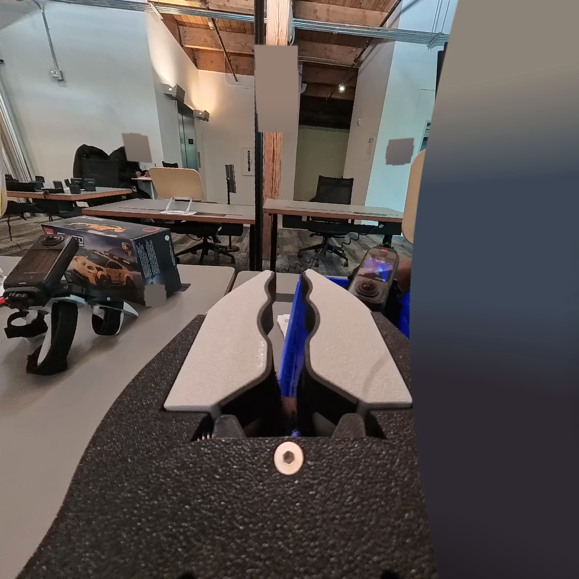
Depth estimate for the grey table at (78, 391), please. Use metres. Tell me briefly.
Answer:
From the lens, the grey table at (78, 391) is about 0.307 metres away.
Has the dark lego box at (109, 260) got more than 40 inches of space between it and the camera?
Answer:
no
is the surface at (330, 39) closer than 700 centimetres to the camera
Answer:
yes
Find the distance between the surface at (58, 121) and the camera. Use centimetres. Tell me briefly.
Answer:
From the viewpoint of this photo, the surface at (58, 121) is 381.3 centimetres away.
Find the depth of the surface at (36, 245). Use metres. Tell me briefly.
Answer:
The z-distance from the camera to the surface at (36, 245) is 0.344 metres.
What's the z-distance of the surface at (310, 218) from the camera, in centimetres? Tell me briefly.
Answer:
The estimated depth of the surface at (310, 218) from the camera is 189.1 centimetres.
